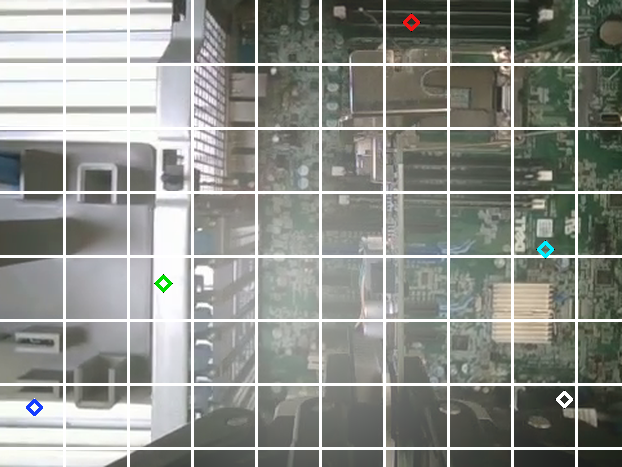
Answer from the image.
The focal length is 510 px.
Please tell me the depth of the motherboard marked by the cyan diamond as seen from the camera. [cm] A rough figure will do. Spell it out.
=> thirty-seven centimetres
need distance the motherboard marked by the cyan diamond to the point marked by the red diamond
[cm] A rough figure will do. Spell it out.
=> nineteen centimetres
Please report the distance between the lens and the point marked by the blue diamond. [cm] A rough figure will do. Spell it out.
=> forty-four centimetres
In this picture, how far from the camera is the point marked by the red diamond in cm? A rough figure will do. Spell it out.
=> thirty-seven centimetres
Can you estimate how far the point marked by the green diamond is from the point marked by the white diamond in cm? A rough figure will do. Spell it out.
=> thirty centimetres
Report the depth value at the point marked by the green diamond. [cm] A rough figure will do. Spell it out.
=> twenty-four centimetres
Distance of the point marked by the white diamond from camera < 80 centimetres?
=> yes
